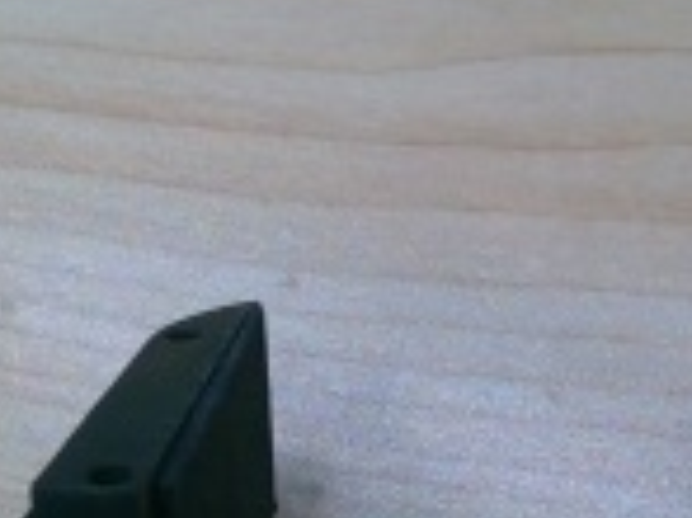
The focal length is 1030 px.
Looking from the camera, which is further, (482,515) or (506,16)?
(506,16)

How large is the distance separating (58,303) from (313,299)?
0.030 m

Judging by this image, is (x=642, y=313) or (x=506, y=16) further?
(x=506, y=16)

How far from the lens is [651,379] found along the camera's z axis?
112mm

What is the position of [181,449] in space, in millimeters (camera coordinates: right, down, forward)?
(-11, 13, 72)

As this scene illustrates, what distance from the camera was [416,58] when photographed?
142mm

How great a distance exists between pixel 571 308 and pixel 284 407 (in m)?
0.035

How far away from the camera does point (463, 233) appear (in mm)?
125

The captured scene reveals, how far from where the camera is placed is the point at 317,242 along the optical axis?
0.126m

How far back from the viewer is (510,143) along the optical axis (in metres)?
0.132

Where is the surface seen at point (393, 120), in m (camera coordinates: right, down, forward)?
(0.007, -0.018, 0.136)

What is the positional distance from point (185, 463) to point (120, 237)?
0.063 m

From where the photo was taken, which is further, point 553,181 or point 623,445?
point 553,181

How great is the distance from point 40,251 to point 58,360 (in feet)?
0.052

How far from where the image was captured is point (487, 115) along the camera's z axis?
0.135 metres

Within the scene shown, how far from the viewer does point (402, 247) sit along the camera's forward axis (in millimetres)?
124

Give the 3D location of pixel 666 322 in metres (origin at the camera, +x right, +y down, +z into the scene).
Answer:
(0.037, 0.007, 0.115)

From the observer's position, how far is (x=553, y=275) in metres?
0.121

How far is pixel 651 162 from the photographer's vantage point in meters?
0.129

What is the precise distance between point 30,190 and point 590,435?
7.6 cm

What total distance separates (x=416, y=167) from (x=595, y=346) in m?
0.033
